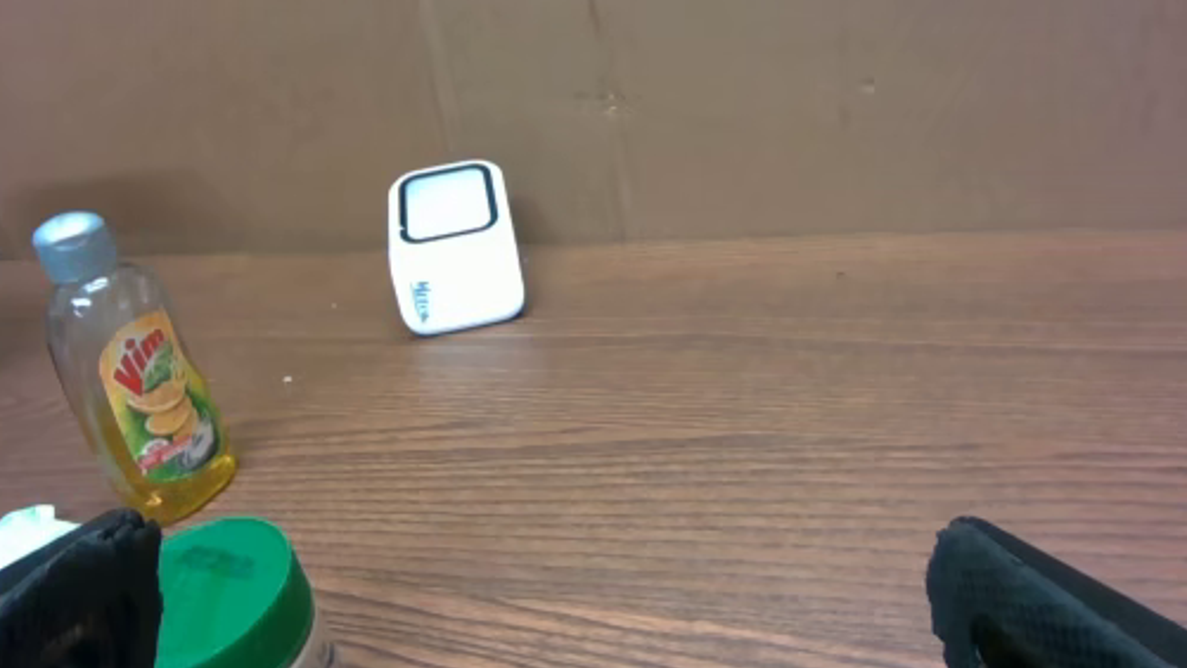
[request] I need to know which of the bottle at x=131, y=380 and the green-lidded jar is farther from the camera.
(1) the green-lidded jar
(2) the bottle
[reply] (2) the bottle
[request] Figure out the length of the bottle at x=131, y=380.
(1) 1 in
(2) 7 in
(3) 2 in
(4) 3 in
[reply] (2) 7 in
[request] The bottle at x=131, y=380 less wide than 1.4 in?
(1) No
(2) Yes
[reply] (1) No
